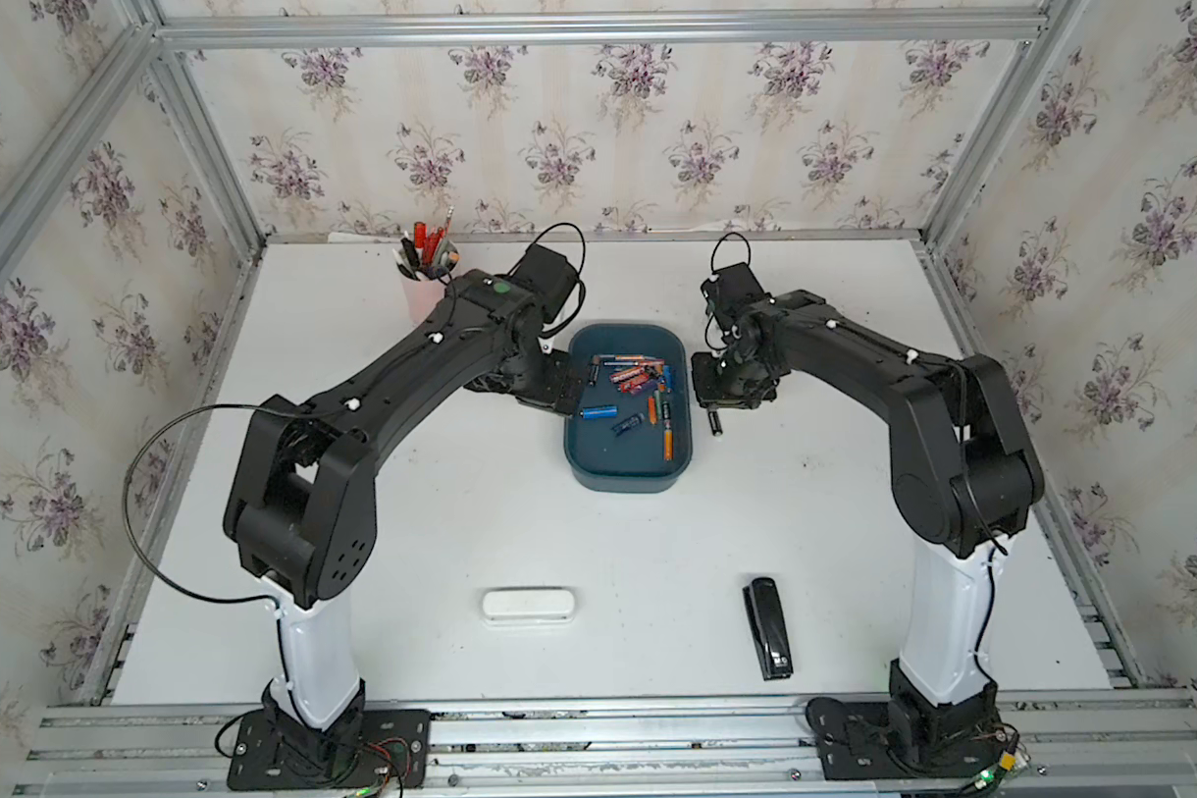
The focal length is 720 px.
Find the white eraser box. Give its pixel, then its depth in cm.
(516, 605), 80.9 cm
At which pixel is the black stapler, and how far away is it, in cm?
(766, 617), 80.7 cm
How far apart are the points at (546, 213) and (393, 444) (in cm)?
74.9
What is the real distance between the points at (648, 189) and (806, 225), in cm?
29.6
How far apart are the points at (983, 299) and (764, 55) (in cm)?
55.1
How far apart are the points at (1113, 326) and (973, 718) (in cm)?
53.6
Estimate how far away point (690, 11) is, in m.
0.98
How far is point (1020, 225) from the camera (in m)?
1.07
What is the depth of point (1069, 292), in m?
0.98
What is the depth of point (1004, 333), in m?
1.12
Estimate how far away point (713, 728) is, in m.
0.77
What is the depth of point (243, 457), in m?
0.50
